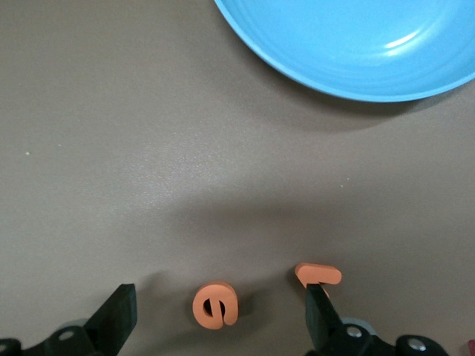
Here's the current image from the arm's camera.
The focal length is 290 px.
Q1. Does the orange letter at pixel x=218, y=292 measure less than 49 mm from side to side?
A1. yes

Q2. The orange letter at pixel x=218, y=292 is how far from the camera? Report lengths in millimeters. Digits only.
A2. 163

